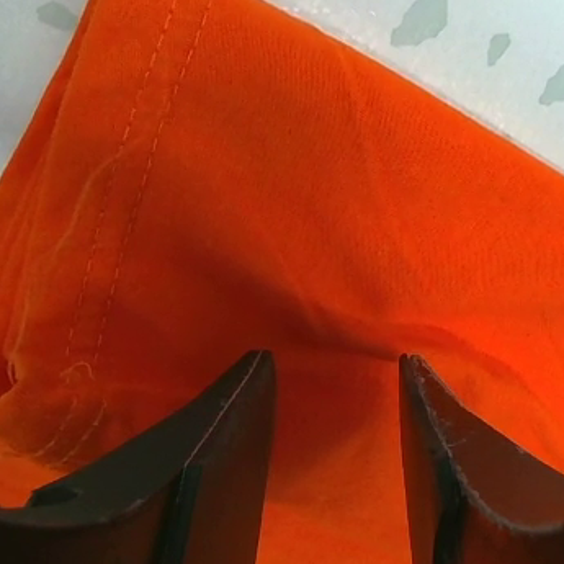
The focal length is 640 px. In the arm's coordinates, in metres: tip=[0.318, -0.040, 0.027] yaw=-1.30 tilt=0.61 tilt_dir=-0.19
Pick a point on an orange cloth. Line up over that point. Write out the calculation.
Orange cloth: pixel (226, 185)
Going straight down, the gripper lands at: (317, 335)
Error right in the image ≈ -0.021 m
Error up in the image ≈ 0.041 m
Image right, in the arm's axes = (cos(yaw), sin(yaw)) = (cos(-1.30), sin(-1.30)) = (0.267, -0.964)
Image up, in the arm's axes = (-sin(yaw), cos(yaw)) = (0.964, 0.267)
Move = error right * image right + error up * image up = -0.021 * (0.267, -0.964) + 0.041 * (0.964, 0.267) = (0.034, 0.031) m
New position = tip + move = (0.318, -0.040) + (0.034, 0.031) = (0.352, -0.009) m
Length of the move = sqrt(0.034^2 + 0.031^2) = 0.046 m
Lined up to begin with (within 0.02 m)? 0.046 >= 0.02, so no
